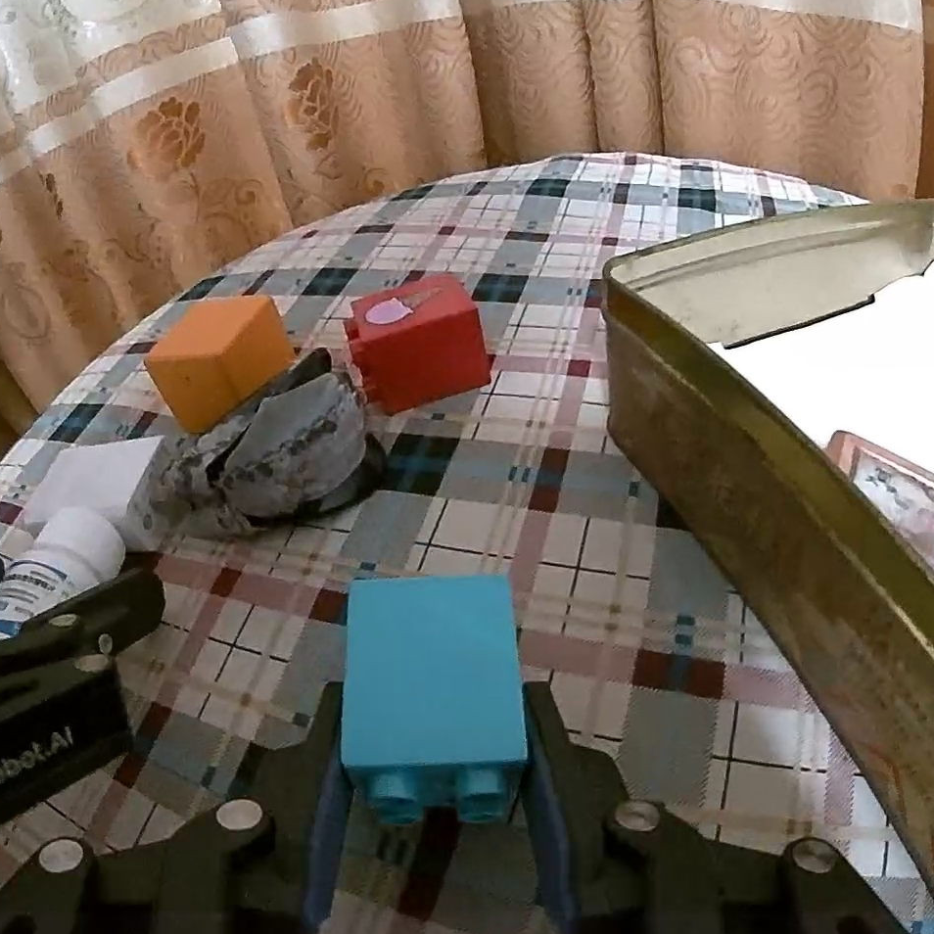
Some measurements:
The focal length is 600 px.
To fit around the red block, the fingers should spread 0.043 m.
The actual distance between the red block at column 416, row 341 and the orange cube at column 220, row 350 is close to 0.066 m.
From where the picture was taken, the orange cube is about 0.186 m away.
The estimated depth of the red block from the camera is 0.184 m.
